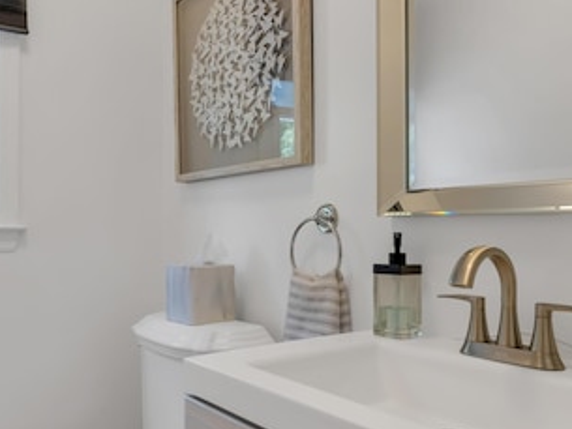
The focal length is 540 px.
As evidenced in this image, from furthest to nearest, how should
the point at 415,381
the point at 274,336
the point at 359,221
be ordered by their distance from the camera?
the point at 274,336 → the point at 359,221 → the point at 415,381

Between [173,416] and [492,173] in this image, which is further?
[173,416]

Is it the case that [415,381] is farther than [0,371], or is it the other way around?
[0,371]

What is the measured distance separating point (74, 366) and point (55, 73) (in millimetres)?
922

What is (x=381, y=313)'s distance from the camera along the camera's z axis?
1.04 m

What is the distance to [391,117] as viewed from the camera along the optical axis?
3.68 ft

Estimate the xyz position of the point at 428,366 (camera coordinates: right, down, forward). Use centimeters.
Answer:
(23, 25, 92)

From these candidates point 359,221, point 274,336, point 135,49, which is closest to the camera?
point 359,221

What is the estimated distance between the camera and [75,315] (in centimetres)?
167

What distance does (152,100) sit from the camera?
1.87 metres

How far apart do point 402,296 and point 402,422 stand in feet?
1.49

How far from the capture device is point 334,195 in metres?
1.26

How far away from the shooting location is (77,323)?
65.7 inches

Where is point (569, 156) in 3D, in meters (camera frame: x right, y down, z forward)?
(0.43, -0.09, 0.90)

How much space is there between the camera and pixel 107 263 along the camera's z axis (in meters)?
1.74

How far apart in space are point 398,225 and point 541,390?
429 mm

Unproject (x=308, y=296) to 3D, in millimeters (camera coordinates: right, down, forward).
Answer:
(46, 186, 1220)

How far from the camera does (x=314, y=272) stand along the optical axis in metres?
1.30

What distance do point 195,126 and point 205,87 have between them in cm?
13

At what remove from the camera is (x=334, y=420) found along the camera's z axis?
595mm

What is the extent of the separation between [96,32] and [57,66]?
184mm

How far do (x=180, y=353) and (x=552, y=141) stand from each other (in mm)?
902

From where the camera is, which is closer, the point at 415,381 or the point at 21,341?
the point at 415,381
